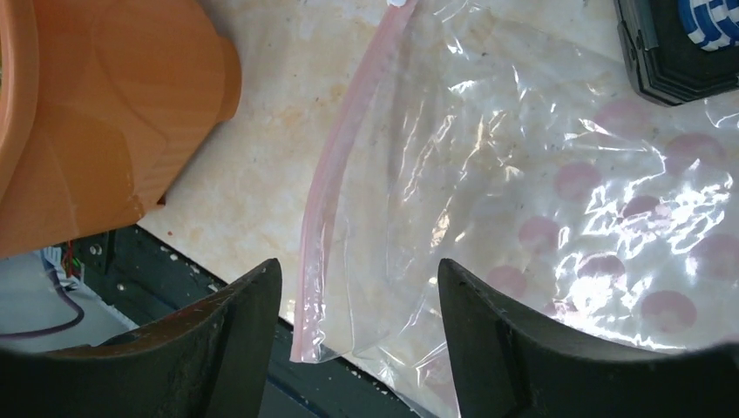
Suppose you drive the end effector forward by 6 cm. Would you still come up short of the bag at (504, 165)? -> Yes.
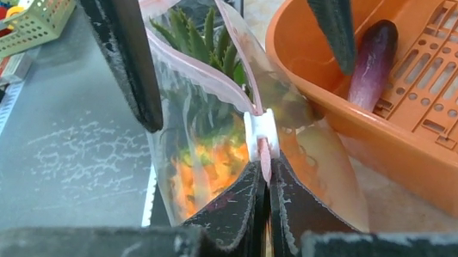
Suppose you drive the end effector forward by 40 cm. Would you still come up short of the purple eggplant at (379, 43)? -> No.
